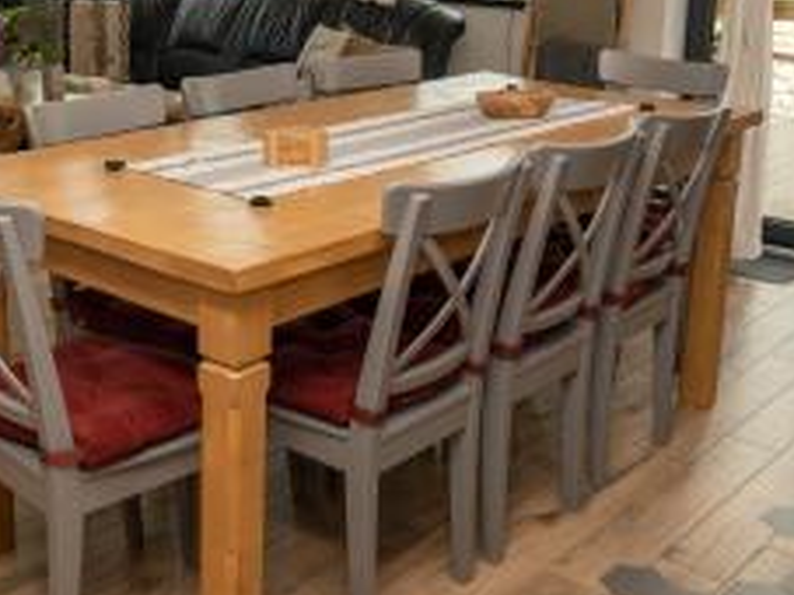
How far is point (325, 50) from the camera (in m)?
5.91
